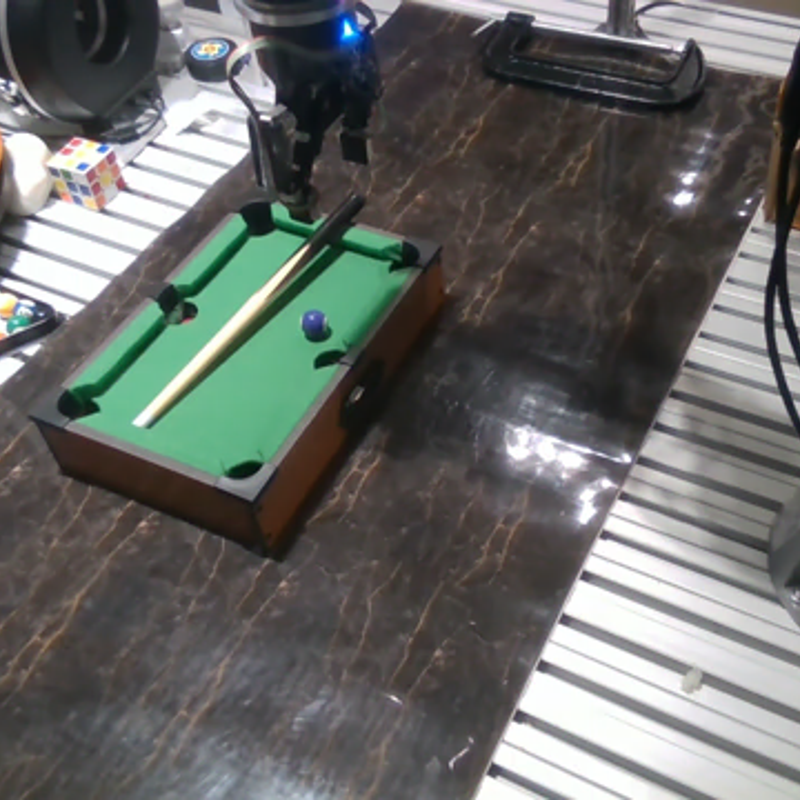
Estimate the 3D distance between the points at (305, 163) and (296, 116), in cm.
3.8
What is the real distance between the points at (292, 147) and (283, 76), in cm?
5.7
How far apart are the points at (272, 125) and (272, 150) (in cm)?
2.0
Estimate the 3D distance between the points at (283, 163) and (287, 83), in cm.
5.6
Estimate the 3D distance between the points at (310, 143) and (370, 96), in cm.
9.9
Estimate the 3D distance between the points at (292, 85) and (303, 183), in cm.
7.6
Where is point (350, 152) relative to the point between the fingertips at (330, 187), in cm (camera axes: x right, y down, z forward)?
1.4, -3.5, 2.3
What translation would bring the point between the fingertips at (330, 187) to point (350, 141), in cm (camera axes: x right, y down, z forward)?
1.5, -4.2, 1.4
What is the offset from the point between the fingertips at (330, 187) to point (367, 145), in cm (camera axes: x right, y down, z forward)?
3.0, -3.7, 1.2
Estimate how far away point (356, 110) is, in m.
0.805
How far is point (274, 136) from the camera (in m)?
0.725
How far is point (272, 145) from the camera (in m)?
0.732
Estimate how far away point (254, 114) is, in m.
0.726
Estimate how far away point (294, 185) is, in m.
0.775
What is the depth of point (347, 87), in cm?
77.6
